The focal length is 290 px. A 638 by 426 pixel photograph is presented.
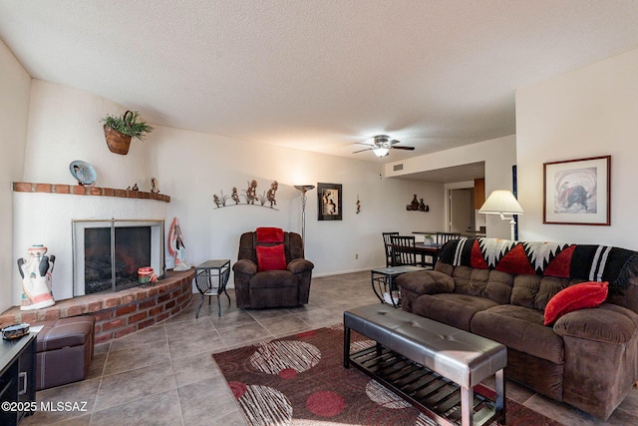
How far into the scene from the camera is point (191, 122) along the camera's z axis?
4043 millimetres

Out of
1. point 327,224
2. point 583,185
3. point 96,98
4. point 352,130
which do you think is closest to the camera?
point 583,185

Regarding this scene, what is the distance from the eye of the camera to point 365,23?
1.99 meters

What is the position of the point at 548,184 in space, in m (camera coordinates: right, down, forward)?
(2.25, -0.28, 2.81)

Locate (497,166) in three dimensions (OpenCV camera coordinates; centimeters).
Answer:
(295, -77, 473)

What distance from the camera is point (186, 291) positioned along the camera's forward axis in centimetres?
380

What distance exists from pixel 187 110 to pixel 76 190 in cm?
151

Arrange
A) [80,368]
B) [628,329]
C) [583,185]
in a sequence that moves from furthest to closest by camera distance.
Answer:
[583,185] > [80,368] > [628,329]

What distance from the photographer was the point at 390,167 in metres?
6.77

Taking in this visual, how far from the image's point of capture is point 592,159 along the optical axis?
8.32 feet

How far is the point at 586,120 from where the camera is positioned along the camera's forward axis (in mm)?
2586

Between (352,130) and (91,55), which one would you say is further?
(352,130)

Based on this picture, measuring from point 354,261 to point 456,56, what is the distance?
459cm

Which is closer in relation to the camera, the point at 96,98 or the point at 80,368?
the point at 80,368

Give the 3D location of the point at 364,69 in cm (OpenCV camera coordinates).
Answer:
(41, -130, 260)

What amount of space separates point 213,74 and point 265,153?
247 cm

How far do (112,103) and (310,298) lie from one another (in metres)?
3.49

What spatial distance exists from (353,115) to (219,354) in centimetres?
308

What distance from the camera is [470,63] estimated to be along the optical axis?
2.51 meters

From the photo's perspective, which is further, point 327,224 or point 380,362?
point 327,224

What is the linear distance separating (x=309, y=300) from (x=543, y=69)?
368 cm

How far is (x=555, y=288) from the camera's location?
230 cm

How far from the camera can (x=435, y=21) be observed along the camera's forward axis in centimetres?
196
